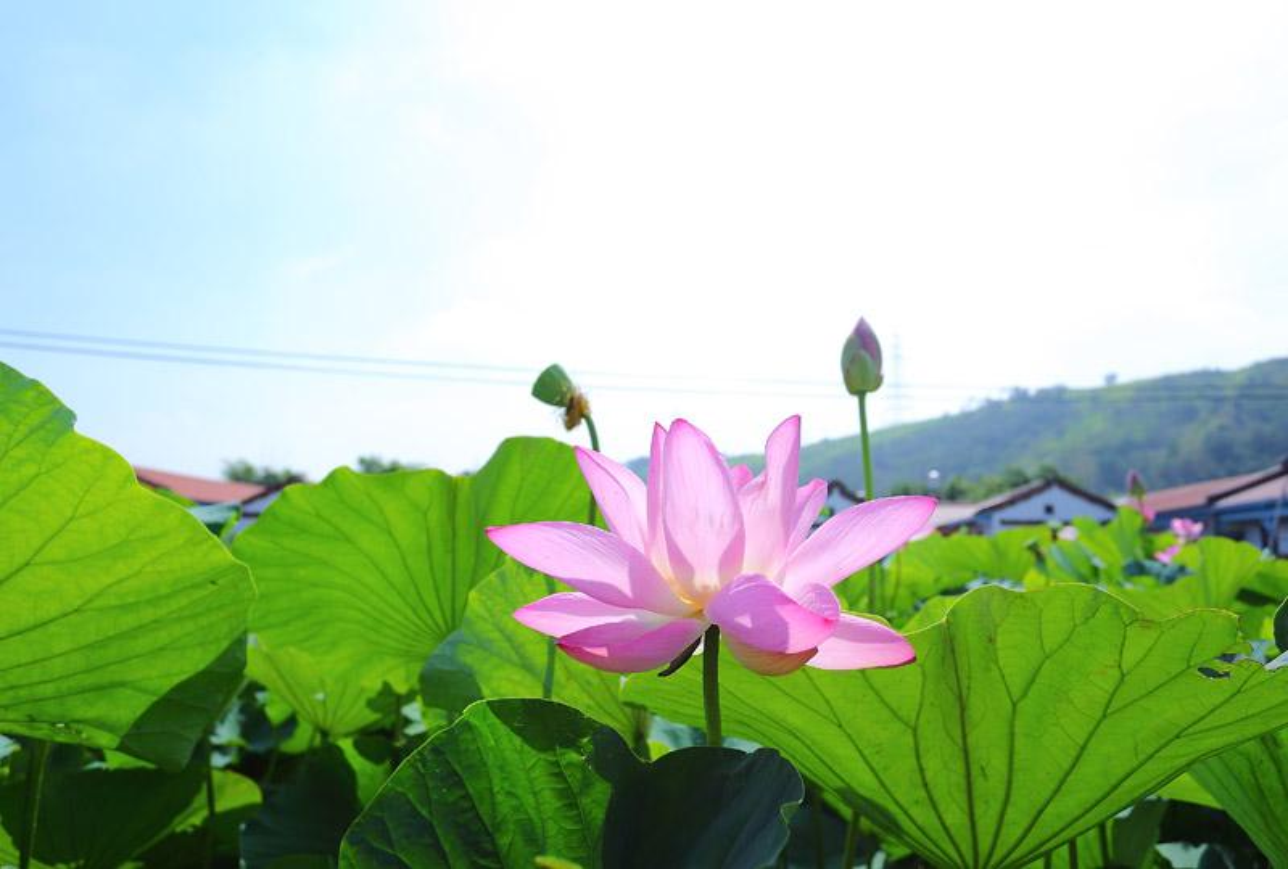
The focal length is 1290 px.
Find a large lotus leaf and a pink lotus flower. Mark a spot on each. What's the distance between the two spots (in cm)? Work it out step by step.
Large lotus leaf: at (395, 557), depth ≈ 119.3 cm
Pink lotus flower: at (714, 562), depth ≈ 70.6 cm
Difference across the image ≈ 27.1 cm
Depth difference = 119.3 - 70.6 = 48.7 cm
Distance = √(difference across the image² + depth difference²) = √(27.1² + 48.7²) = 55.7 cm
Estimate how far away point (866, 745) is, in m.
0.77
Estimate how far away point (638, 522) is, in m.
0.73
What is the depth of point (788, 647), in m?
0.66
